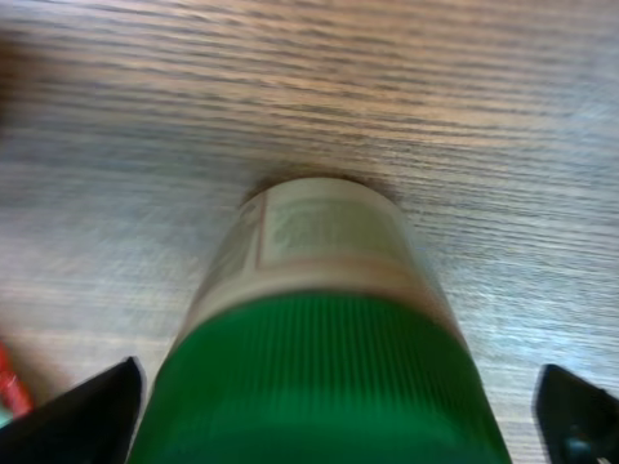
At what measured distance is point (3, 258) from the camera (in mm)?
142

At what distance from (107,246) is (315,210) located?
7.6 centimetres

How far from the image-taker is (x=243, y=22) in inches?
4.27

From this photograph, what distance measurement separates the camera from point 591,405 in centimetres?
7.1

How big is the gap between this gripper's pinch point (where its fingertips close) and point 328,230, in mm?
35

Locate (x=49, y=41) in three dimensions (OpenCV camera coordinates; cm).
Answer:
(-6.7, -4.9, 11.2)

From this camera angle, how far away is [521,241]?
0.448ft

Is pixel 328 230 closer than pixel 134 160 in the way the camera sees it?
Yes

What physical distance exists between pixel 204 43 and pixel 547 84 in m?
0.095

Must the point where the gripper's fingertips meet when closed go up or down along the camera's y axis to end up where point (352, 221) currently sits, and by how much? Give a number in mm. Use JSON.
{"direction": "up", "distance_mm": 37}

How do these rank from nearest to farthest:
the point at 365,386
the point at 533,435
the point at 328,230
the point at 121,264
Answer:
the point at 365,386 < the point at 328,230 < the point at 121,264 < the point at 533,435

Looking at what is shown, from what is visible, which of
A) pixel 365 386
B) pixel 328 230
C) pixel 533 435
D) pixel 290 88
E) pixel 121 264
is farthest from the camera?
pixel 533 435

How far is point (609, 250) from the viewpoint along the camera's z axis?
5.42 inches

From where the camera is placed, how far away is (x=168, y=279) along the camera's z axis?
14.5 centimetres

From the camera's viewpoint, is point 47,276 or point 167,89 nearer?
point 167,89

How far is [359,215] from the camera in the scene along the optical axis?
10.4cm

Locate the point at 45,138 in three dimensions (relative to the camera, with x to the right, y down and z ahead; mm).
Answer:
(-75, -27, 123)

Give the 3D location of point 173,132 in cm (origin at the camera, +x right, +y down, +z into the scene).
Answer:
(-3.8, -2.8, 12.2)

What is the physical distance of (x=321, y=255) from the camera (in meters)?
0.085

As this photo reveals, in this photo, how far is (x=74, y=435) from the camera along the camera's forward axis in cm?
7.4

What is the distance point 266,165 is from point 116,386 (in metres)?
0.069

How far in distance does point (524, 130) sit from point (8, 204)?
0.157 meters

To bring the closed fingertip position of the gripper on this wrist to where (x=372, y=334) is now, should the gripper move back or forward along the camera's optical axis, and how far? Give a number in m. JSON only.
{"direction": "back", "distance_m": 0.027}

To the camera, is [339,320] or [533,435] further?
[533,435]

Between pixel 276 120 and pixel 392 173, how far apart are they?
0.124 ft

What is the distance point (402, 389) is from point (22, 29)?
0.125 metres

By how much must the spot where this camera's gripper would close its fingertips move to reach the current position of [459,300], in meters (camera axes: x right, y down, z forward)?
(0.048, -0.009, 0.054)
